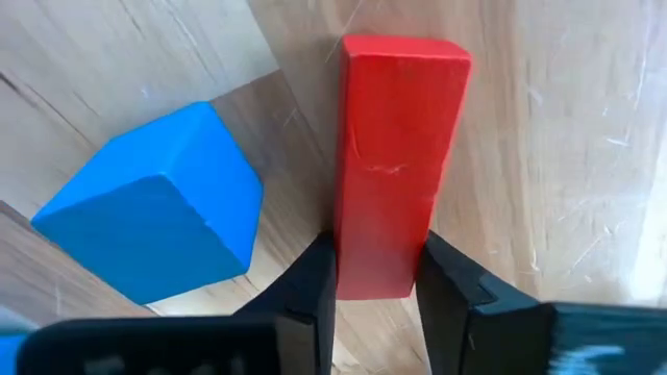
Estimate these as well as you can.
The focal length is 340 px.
1. Looking at this image, is the red bar block at (403, 73) placed to the right or the left of the separate cube at (151, 217)?
right
2. Can you confirm whether the red bar block at (403, 73) is wider than 1 centimeter?
Yes
3. In the image, does the separate cube at (151, 217) appear up or down from the red bar block at (403, 73)?
down
